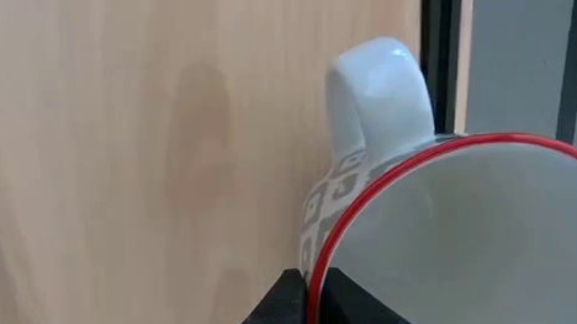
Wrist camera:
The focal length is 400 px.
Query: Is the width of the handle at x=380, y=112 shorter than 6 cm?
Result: Yes.
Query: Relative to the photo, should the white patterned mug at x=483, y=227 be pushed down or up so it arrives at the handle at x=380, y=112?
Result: Up.
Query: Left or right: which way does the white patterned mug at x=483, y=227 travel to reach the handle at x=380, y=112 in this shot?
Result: Left.
